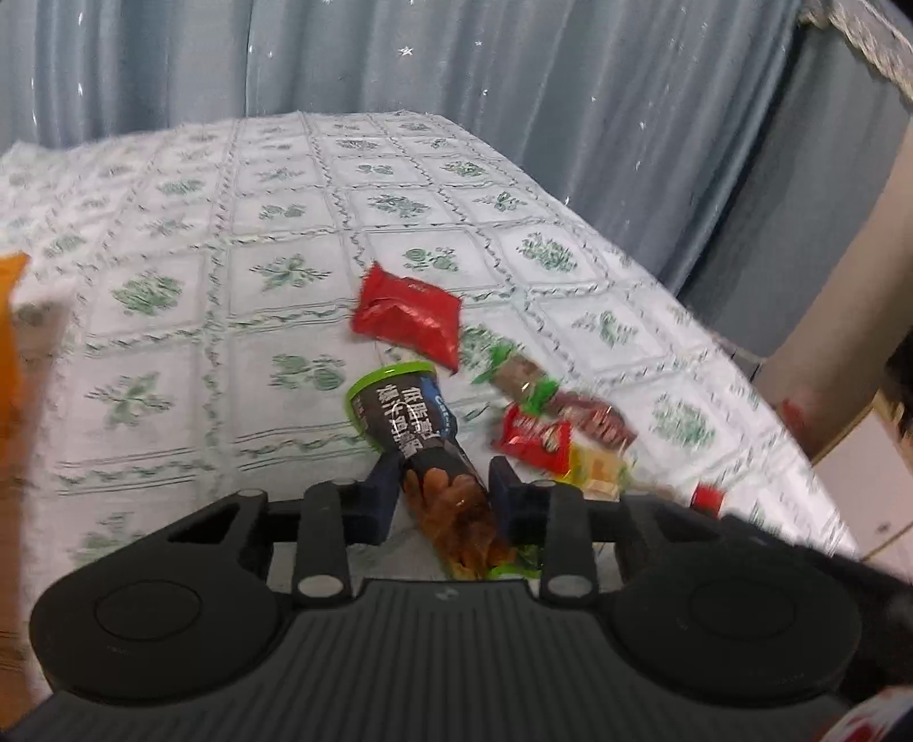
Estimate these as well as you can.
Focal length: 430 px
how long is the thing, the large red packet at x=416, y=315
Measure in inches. 2.3
